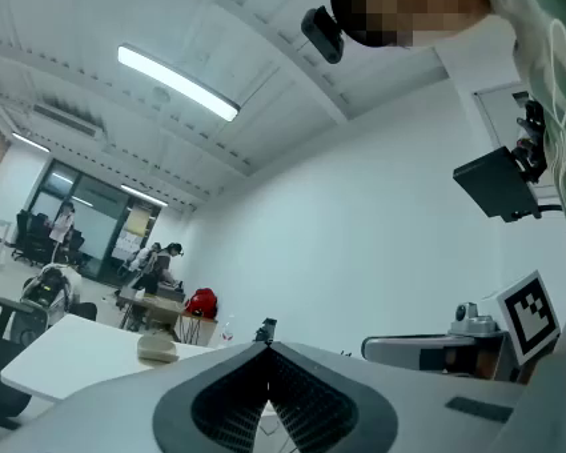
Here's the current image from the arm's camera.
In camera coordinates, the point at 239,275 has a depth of 2.031 meters.
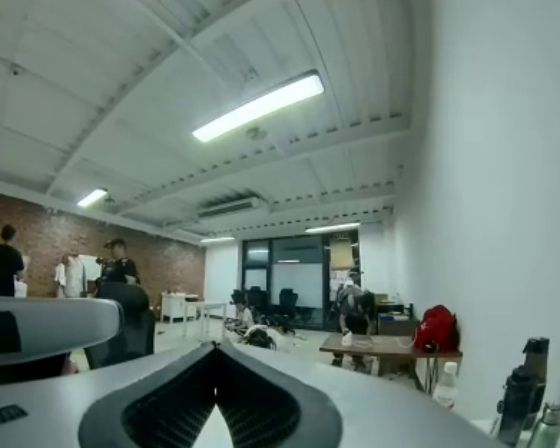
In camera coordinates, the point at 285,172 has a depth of 3.568 meters.
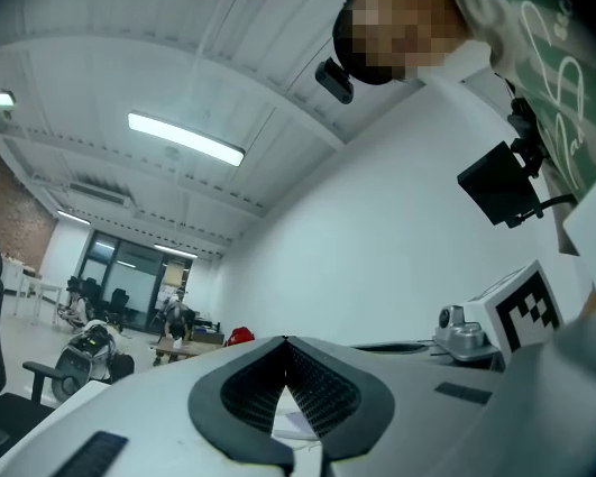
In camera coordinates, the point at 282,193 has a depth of 2.594 meters.
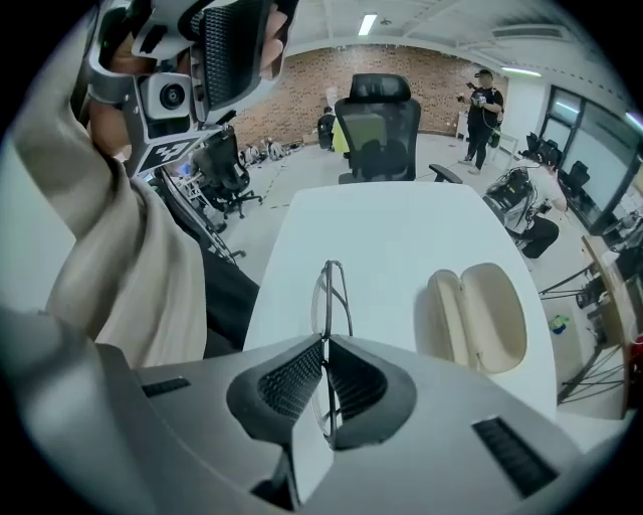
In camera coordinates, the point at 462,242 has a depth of 0.267 meters.
